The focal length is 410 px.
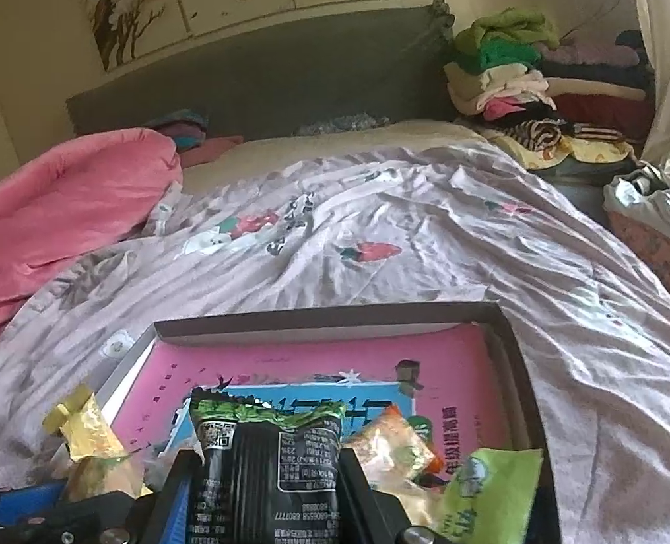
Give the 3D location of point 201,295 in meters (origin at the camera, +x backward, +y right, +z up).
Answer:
(-0.436, -0.149, -0.024)

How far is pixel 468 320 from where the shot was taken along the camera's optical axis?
0.302 m

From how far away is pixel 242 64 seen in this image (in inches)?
74.53

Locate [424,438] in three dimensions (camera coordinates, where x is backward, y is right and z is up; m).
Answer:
(-0.226, 0.057, -0.097)

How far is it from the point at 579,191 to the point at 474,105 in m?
0.523

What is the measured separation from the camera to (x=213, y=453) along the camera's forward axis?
0.310ft

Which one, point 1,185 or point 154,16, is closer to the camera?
point 1,185

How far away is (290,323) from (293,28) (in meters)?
1.980

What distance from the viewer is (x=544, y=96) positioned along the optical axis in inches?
52.58

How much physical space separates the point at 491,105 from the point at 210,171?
1.088 meters

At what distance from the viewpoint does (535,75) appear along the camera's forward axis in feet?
4.440

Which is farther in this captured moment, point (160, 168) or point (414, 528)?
point (160, 168)

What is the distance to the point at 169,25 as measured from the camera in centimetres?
190.5

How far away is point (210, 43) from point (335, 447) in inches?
90.02

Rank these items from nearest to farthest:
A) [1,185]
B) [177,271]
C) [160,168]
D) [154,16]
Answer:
[177,271] → [1,185] → [160,168] → [154,16]

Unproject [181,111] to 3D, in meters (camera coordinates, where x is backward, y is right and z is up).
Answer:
(-1.900, -0.751, 0.871)

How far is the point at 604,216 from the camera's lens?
48.41 inches

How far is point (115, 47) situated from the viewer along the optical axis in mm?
1943

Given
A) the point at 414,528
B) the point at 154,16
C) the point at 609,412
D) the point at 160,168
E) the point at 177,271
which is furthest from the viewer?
the point at 154,16

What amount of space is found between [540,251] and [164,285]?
45.6 cm

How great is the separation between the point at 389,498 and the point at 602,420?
202mm

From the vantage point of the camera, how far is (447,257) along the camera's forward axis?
466 millimetres

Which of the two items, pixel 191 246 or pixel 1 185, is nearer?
pixel 191 246
